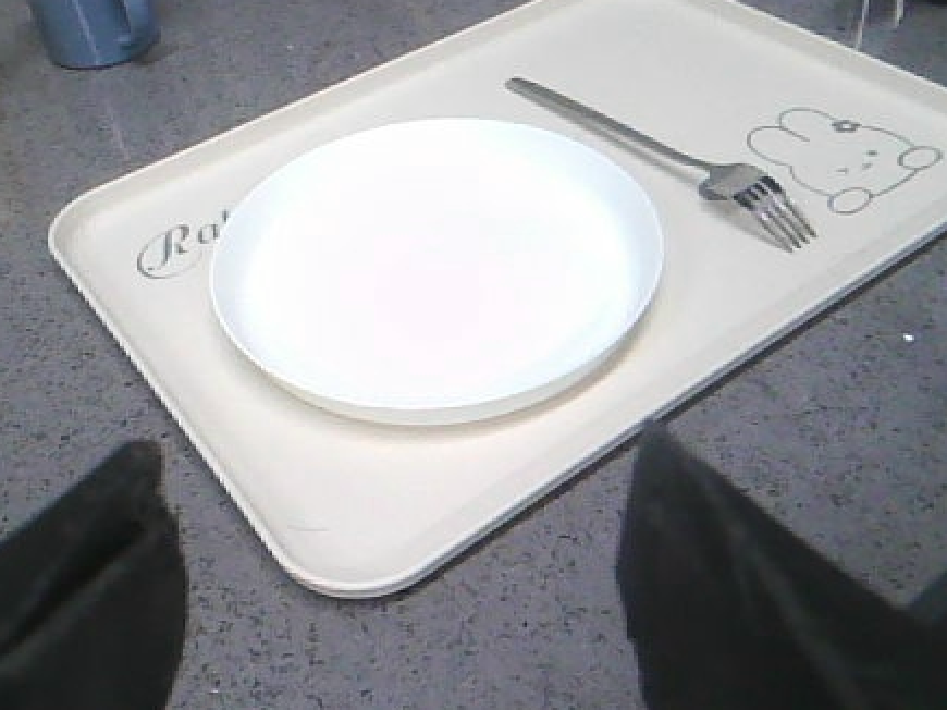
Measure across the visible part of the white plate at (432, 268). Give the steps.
Physical size ≈ 18.0 cm
Edges: (212, 272), (658, 272)
Size in pixels = 658 - 212 = 446 px
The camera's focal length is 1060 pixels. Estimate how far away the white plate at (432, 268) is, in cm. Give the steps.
Distance = focal length · physical size / size in pixels = 1060 · 18.0 / 446 = 42.8 cm
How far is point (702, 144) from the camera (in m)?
0.505
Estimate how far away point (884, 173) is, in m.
0.473
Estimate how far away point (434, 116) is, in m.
0.547
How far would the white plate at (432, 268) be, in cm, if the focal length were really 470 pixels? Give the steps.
Distance = focal length · physical size / size in pixels = 470 · 18.0 / 446 = 19.0 cm
